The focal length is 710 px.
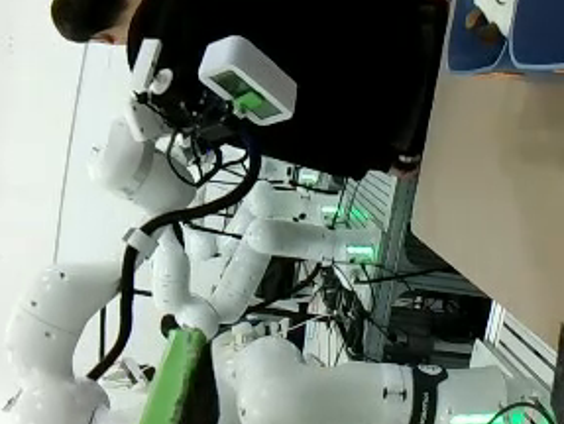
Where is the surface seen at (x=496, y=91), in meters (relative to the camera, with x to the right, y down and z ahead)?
(0.268, -0.151, 0.852)

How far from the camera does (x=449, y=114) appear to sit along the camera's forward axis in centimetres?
106.3

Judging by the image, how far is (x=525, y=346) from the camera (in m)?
0.959

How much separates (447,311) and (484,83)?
1.686 meters

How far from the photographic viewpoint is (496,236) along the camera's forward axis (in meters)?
0.782

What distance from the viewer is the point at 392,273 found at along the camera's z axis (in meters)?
2.034

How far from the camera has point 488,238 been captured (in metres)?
0.808

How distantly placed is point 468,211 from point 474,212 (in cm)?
2.5

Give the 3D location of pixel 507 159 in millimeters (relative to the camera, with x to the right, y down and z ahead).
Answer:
(261, -59, 789)

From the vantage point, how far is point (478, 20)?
748mm

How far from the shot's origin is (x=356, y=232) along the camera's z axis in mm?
2185

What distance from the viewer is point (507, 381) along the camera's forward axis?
99.6 cm

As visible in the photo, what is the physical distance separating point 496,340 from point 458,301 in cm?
143.2

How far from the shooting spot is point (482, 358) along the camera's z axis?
110.6cm

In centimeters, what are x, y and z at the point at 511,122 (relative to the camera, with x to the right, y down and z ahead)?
(26.6, -10.2, 78.7)

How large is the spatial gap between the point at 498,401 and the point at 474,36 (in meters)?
0.536
